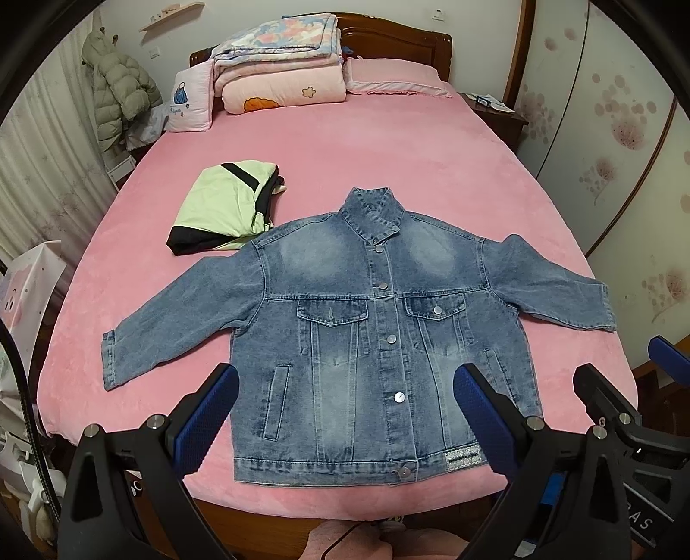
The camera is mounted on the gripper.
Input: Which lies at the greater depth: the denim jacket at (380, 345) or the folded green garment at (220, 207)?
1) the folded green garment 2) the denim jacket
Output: 1
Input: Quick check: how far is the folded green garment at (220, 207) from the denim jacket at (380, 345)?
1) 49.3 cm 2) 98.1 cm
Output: 1
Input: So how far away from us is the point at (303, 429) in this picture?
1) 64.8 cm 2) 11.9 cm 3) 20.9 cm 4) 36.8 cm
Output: 4
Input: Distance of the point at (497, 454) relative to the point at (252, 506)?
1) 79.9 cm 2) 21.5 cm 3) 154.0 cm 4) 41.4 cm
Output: 4
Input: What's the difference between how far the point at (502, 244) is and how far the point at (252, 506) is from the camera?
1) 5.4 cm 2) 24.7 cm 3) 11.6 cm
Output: 2
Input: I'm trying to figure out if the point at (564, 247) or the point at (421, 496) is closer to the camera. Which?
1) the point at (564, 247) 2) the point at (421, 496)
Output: 2
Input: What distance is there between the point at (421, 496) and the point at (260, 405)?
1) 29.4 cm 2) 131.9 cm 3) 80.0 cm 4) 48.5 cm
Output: 1
